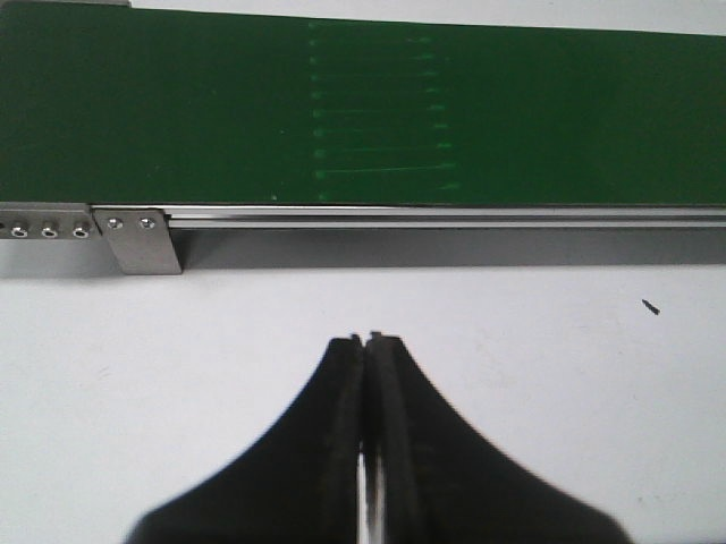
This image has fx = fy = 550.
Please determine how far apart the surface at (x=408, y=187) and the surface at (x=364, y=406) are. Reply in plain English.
~21.3 centimetres

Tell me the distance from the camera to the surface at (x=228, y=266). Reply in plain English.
It's 34.8 centimetres away.

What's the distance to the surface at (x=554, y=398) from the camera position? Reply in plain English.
The depth is 33.0 centimetres.

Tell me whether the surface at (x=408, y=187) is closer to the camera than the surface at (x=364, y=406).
no

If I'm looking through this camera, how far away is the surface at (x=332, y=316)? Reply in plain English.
Around 34.0 centimetres.

